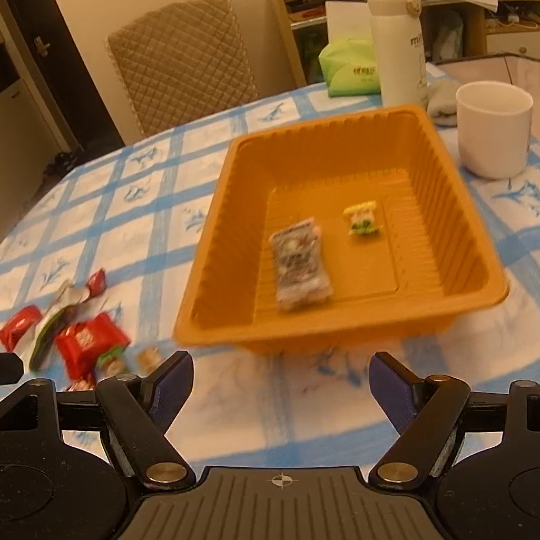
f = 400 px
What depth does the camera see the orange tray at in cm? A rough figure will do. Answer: Roughly 33 cm
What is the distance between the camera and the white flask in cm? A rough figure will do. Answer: Roughly 43 cm
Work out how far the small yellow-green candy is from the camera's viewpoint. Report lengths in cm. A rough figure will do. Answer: Roughly 36 cm
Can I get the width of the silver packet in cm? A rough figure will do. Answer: Roughly 4 cm
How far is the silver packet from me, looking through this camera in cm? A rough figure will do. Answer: Roughly 33 cm
